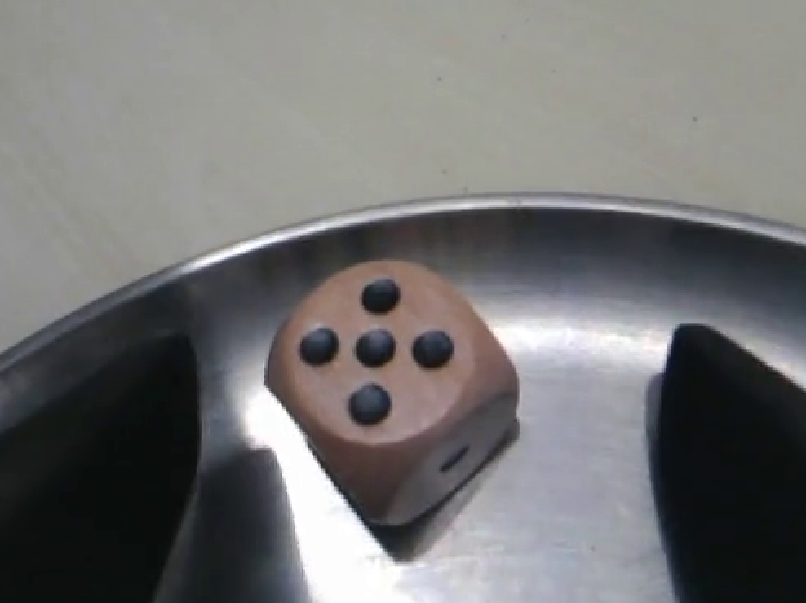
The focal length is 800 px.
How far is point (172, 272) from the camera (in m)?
0.140
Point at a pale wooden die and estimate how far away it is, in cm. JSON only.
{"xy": [403, 419], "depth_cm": 10.5}
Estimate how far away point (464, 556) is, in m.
0.117
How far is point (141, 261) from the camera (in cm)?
16.4
